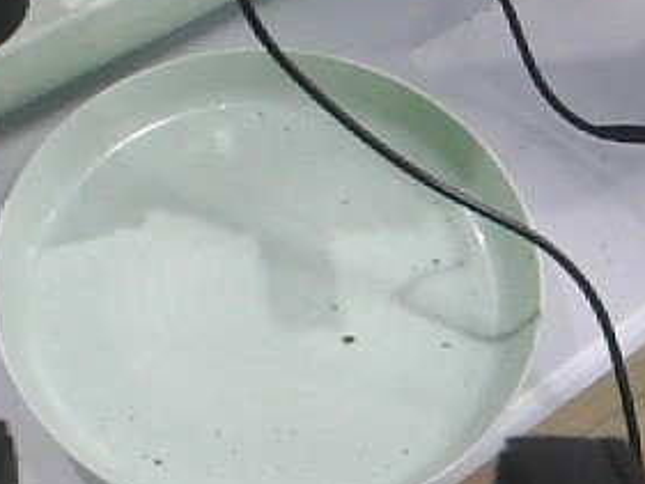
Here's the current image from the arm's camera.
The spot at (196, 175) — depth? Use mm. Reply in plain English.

I'd estimate 412 mm.

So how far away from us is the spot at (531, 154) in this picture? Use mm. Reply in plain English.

Approximately 436 mm.

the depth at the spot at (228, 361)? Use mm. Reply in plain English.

About 375 mm.

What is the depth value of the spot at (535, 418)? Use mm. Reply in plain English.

That's 379 mm.

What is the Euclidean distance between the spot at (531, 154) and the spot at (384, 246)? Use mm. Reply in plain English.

Around 75 mm.

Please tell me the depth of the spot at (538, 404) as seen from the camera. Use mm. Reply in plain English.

Looks like 380 mm.

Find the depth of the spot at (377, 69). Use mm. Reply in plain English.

Close to 422 mm.

